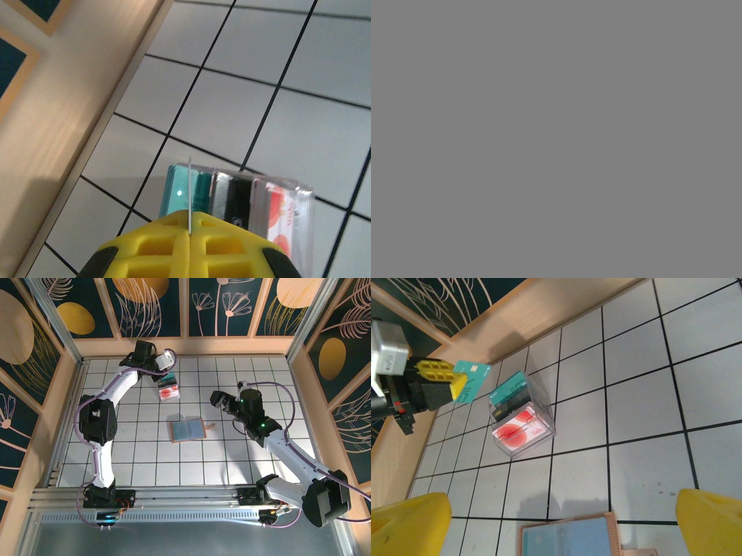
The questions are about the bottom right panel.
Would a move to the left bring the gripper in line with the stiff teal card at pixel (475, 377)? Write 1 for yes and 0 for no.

1

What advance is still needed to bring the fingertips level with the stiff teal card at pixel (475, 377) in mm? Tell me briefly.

Around 270 mm forward.

